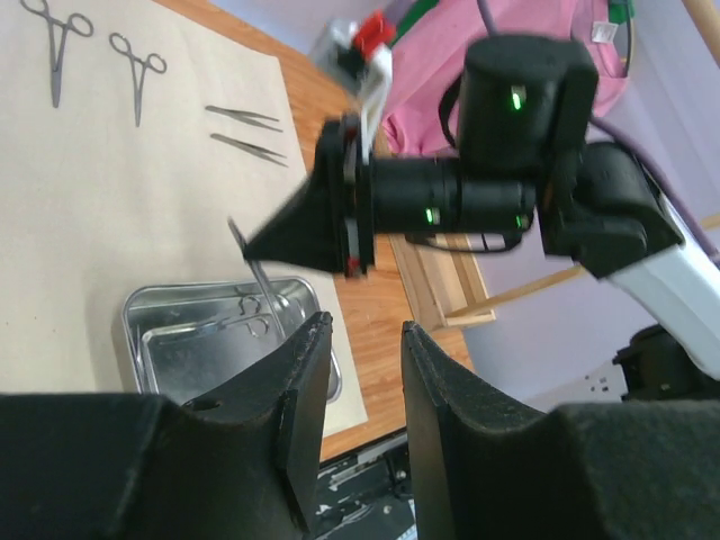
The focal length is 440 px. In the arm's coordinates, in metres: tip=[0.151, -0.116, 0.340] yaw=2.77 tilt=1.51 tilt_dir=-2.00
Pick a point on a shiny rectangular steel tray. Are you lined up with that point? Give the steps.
Shiny rectangular steel tray: pixel (181, 360)
Where the gripper would land, going straight down: (52, 459)
Gap right in the image ≈ 0.075 m
Gap up in the image ≈ 0.110 m
Image right, in the arm's axes = (cos(yaw), sin(yaw)) = (cos(2.77), sin(2.77)) = (-0.932, 0.363)
Image up, in the arm's axes = (-sin(yaw), cos(yaw)) = (-0.363, -0.932)
Move = gap right × image right + gap up × image up = 0.075 × (-0.932, 0.363) + 0.110 × (-0.363, -0.932) = (-0.110, -0.075) m
Goal = tip + move = (0.151, -0.116) + (-0.110, -0.075) = (0.041, -0.191) m
Length of the move = √((-0.110)² + (-0.075)²) = 0.133 m
Lined up (within 0.02 m)? 0.133 ≥ 0.02, so no
